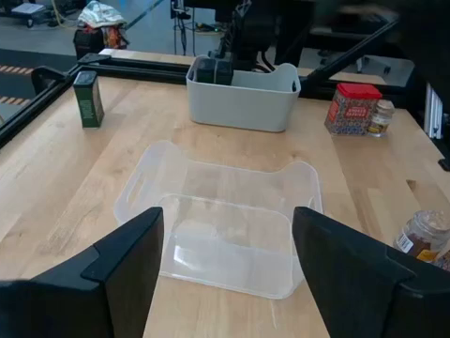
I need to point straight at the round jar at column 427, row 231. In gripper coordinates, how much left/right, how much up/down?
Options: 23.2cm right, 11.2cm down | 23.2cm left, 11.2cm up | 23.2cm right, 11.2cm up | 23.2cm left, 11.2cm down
23.2cm right, 11.2cm down

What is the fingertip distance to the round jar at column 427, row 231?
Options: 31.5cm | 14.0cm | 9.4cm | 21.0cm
31.5cm

